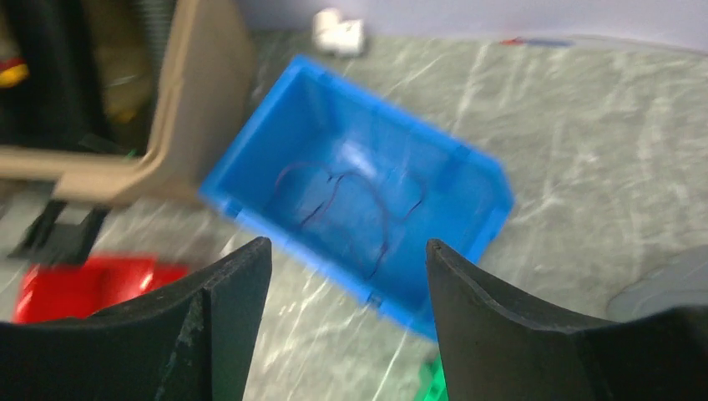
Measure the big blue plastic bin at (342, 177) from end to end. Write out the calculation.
Real span ≈ 23.9 cm
Edges: (248, 121), (477, 260)
Apparent span = √((477 − 248)² + (260 − 121)²) = 268 px
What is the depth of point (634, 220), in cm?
38.7
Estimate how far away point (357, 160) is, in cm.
41.4
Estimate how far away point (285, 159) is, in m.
0.387
